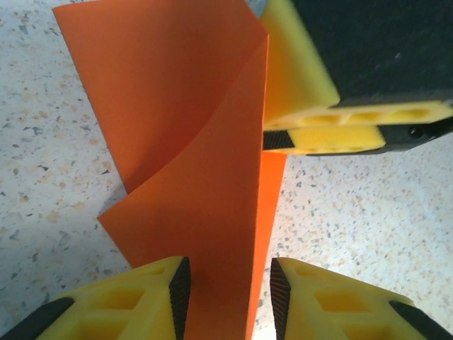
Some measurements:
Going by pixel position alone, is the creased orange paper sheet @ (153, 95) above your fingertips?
Yes.
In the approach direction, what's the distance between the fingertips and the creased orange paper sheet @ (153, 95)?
5.5 cm.
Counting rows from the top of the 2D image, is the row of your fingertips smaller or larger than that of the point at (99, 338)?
Smaller.
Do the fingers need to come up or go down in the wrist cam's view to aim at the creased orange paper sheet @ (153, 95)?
Up.
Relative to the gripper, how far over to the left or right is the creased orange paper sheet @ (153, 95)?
3.5 cm to the left.
